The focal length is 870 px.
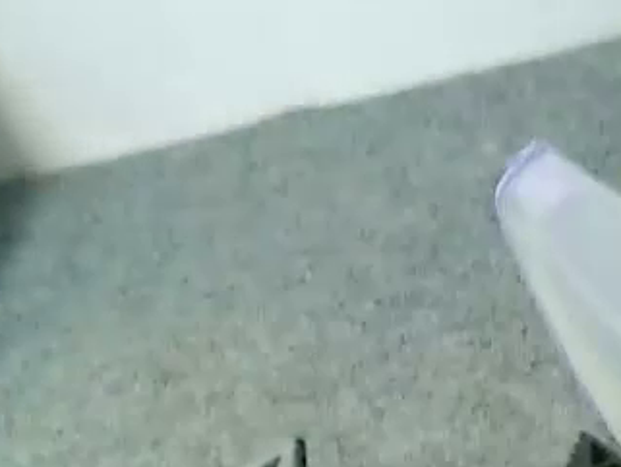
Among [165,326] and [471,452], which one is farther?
[165,326]

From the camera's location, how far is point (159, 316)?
454 millimetres

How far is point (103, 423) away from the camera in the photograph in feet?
1.355

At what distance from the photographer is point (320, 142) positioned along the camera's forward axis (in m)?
0.522

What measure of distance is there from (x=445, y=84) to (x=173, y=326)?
218mm

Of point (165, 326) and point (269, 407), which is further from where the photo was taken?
point (165, 326)

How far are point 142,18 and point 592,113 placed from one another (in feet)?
0.838

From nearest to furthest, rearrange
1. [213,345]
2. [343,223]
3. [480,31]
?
[213,345] < [343,223] < [480,31]

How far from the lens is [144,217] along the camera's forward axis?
520mm

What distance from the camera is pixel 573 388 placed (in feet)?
1.148

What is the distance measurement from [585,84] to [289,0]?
0.172m

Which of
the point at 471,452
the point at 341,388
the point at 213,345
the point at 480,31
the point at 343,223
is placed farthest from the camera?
the point at 480,31

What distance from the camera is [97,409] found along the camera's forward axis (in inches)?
16.53

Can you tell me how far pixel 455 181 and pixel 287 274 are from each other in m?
0.102

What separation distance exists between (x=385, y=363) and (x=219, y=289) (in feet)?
0.357

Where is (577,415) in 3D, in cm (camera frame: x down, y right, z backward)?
(7.3, 10.7, -34.0)

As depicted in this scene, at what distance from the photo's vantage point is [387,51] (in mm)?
525

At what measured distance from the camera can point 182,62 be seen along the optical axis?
1.749 ft

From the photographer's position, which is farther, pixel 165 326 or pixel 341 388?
pixel 165 326

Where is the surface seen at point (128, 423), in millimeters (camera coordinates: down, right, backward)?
(88, -85, -408)

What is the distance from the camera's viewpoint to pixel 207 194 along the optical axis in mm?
517

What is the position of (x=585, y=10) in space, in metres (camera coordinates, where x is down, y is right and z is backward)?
(-0.127, 0.157, -0.506)

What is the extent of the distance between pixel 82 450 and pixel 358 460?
134 mm
